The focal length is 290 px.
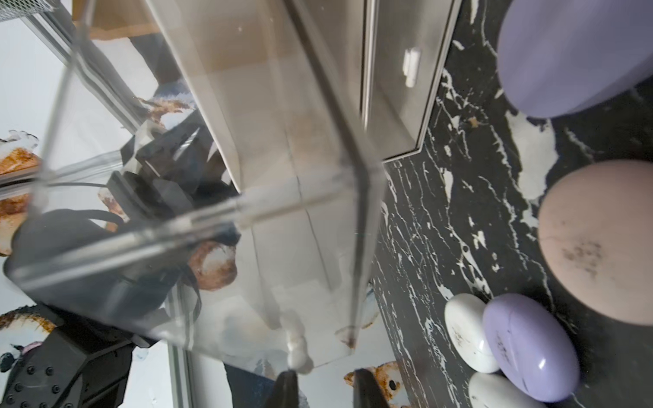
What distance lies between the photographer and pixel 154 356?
0.595m

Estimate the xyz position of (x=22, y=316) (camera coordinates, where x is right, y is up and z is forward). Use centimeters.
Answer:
(-66.6, -23.1, 62.3)

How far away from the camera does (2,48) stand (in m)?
0.511

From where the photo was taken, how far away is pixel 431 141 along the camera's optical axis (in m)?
0.224

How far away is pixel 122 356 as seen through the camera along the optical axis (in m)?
0.252

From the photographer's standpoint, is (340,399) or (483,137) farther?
(340,399)

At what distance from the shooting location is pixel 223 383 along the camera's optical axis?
1.913 ft

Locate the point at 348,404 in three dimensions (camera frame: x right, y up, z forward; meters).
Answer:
(0.044, -0.377, 0.565)

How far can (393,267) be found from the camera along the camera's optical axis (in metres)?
0.412

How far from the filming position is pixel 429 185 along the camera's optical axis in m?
0.244

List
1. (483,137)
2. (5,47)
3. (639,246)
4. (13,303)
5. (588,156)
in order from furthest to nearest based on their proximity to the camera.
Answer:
(13,303)
(5,47)
(483,137)
(588,156)
(639,246)

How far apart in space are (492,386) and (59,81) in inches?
32.17

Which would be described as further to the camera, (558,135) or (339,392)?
(339,392)

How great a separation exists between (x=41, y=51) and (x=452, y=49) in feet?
2.295

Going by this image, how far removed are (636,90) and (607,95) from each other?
20mm

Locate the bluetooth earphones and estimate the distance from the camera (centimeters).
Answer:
[638,244], 8.2 centimeters

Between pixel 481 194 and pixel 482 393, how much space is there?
0.404 ft

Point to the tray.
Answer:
(202, 226)

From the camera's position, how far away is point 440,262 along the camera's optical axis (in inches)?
10.09
